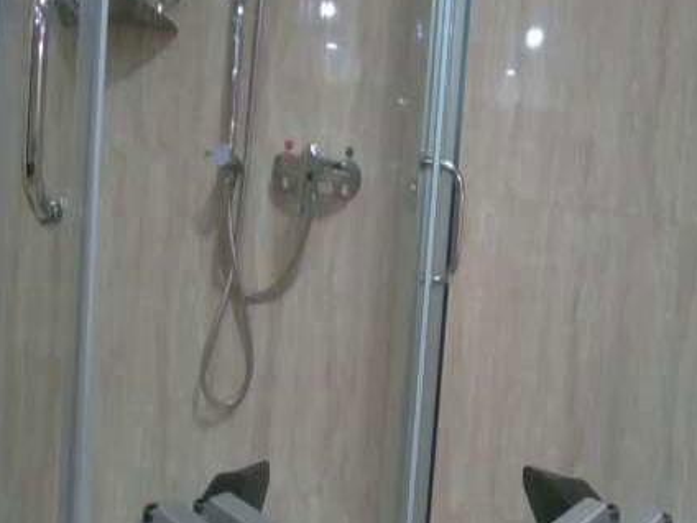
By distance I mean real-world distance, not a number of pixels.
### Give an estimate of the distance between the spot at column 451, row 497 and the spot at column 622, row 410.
1.5 feet.

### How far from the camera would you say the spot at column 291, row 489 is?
4.1 feet.

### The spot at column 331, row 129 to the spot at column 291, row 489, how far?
2.2 feet.

